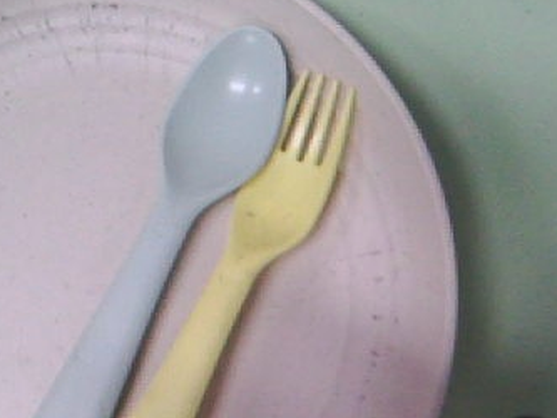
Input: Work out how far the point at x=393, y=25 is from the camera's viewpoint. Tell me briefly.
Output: Maybe 26.4cm.
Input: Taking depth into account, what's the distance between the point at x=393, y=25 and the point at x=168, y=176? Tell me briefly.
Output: 8.6cm or so.
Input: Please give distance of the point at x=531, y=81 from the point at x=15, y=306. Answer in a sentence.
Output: It comes to 17.2cm.
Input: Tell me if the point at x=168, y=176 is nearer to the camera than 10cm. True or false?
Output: false
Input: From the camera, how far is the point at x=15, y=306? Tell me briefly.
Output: Estimated at 24.5cm.
